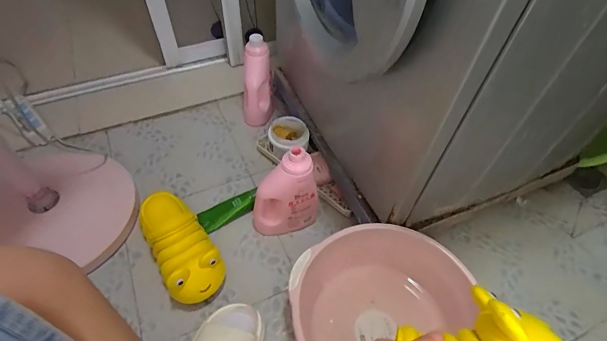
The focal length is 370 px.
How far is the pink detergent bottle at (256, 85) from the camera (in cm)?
94.4
